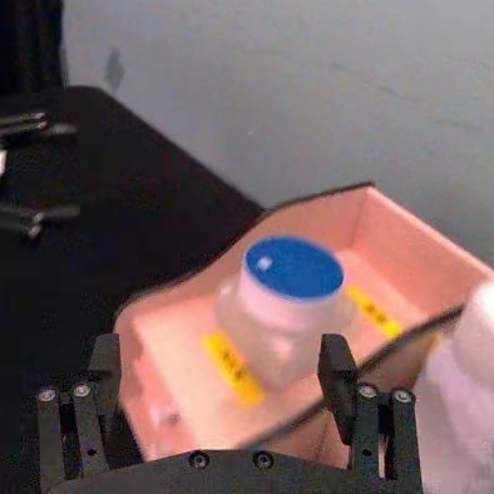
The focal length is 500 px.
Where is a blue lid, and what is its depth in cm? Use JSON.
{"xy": [294, 267], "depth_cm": 25.4}
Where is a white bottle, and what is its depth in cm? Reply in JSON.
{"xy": [489, 386], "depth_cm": 16.7}
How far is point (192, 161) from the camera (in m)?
0.650
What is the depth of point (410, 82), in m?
0.372
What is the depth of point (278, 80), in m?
0.491
